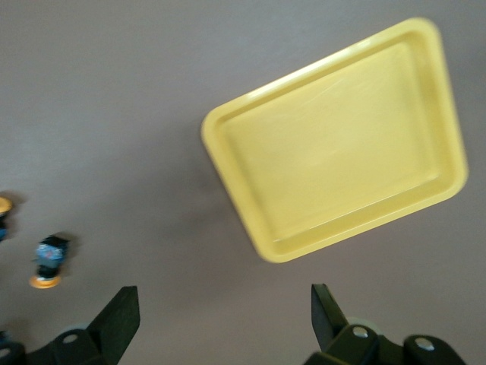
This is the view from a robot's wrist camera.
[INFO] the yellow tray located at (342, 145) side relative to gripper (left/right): right
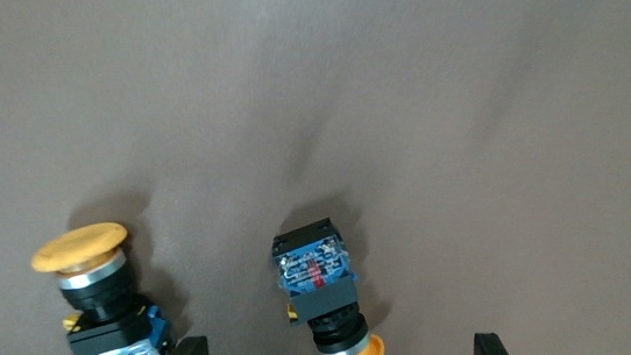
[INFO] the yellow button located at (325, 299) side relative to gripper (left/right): left
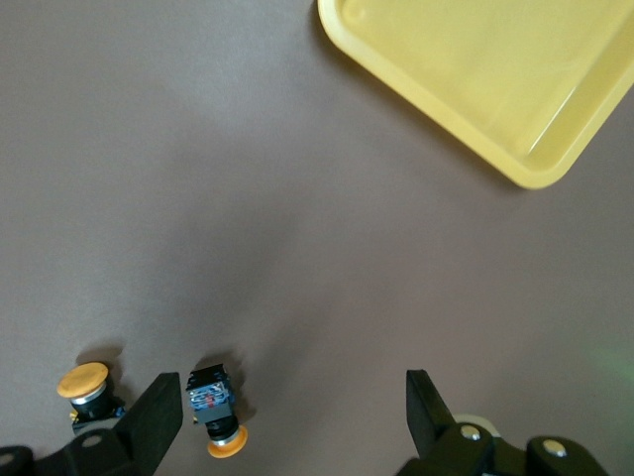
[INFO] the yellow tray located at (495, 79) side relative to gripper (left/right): right
